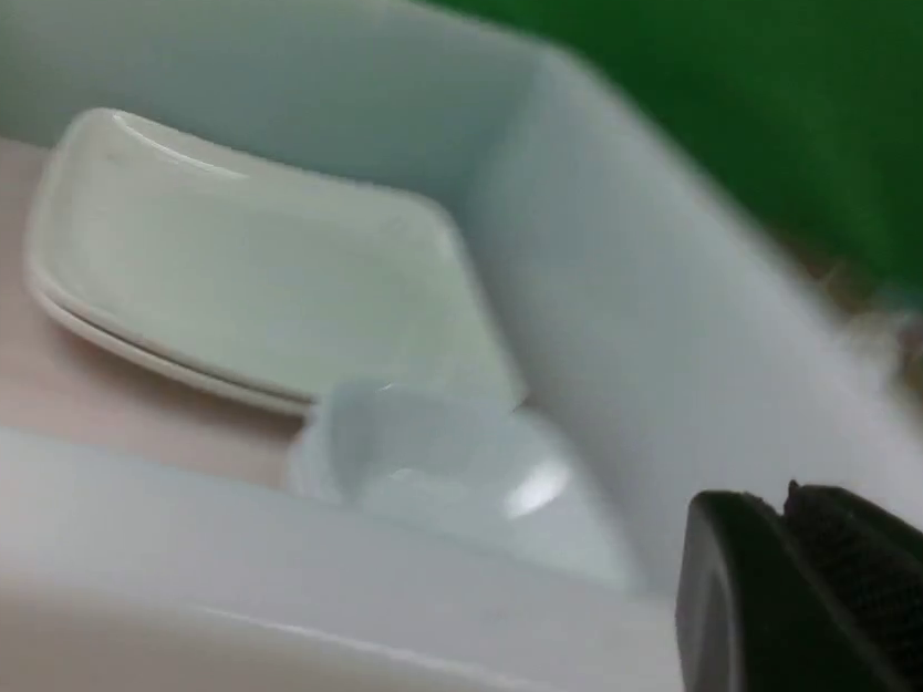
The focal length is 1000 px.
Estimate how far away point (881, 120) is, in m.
0.689
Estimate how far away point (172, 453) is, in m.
0.377
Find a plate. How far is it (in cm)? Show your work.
Location: (280, 275)
Edges: (35, 209), (501, 340)
Size in the image = √((501 − 35)² + (340 − 209)²) = 484 px
Actual size ≈ 23.2 cm
Depth = focal length × actual size / size in the image = 1000 × 23.2 / 484 = 47.9 cm
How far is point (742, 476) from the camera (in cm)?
33.2
